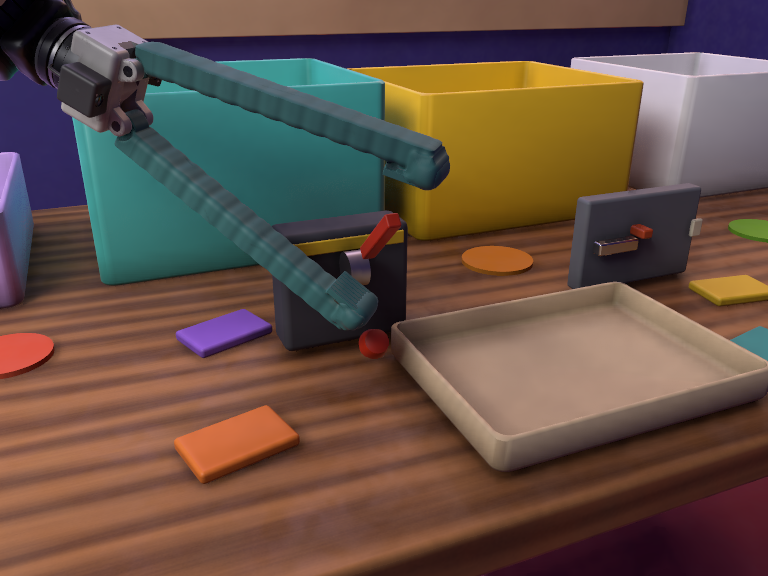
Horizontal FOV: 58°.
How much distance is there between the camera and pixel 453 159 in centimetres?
101.7

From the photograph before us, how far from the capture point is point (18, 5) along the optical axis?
1.958ft

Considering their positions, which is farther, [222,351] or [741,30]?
[741,30]

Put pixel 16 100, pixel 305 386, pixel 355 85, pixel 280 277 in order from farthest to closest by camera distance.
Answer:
1. pixel 16 100
2. pixel 355 85
3. pixel 305 386
4. pixel 280 277

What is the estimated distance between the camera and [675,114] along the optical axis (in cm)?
120.4

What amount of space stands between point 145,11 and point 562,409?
195.6cm

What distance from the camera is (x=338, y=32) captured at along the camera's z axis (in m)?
2.339

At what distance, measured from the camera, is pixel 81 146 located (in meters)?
0.822

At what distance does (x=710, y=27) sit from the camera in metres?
2.770

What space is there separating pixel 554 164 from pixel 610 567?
864 mm

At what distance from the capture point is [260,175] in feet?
2.997

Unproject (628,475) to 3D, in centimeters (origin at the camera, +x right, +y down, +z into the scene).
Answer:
(19.7, 15.1, 55.7)

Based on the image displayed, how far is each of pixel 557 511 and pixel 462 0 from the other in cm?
228.5

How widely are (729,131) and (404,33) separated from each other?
1522 millimetres

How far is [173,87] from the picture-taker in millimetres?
1141

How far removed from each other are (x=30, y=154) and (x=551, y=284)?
1.892 m

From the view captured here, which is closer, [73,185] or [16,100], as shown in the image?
[16,100]

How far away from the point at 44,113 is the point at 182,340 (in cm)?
174.4

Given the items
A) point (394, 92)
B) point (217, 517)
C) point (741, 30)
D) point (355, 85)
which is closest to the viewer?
point (217, 517)

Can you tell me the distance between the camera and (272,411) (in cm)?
61.7

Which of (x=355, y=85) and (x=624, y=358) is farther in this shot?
(x=355, y=85)

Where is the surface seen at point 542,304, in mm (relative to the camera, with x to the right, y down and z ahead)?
(179, 19, 782)

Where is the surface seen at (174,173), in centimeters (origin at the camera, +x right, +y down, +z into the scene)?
(-18.6, -10.2, 61.4)
